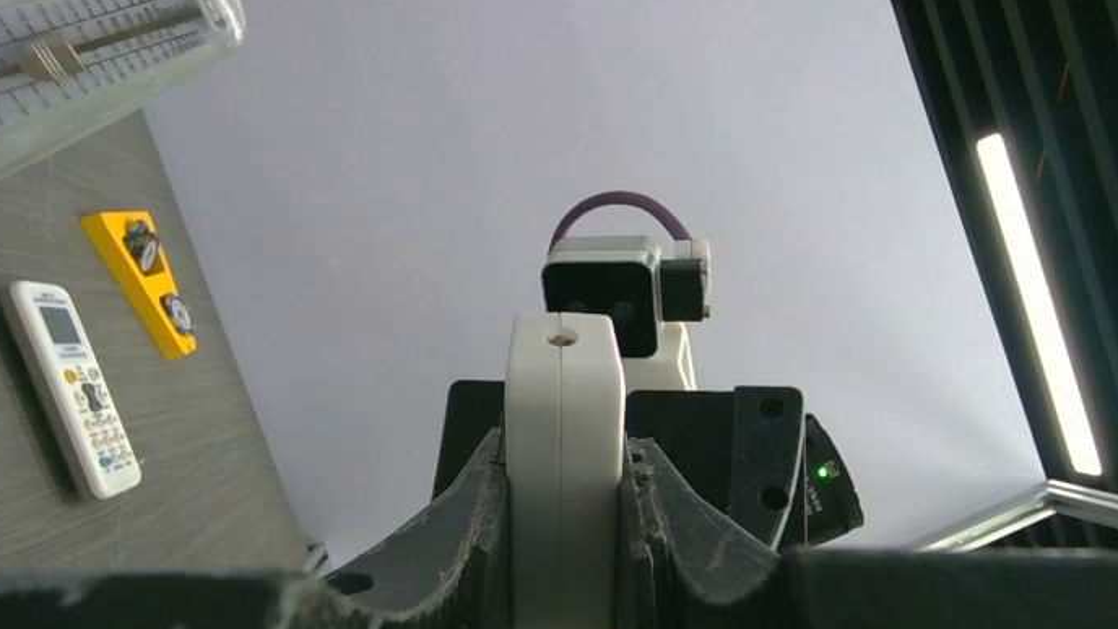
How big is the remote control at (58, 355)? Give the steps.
True span ≈ 13.0 cm
Endpoints: (28, 282), (116, 493)
Apparent span = √((116 - 28)² + (493 - 282)²) = 229 px
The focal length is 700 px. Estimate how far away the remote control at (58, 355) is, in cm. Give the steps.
Depth = focal length · true span / apparent span = 700 · 13.0 / 229 = 39.7 cm
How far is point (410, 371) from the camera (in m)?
0.823
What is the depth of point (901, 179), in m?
0.912
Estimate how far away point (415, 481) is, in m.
0.826
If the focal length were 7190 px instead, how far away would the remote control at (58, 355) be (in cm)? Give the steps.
Depth = focal length · true span / apparent span = 7190 · 13.0 / 229 = 408.2 cm
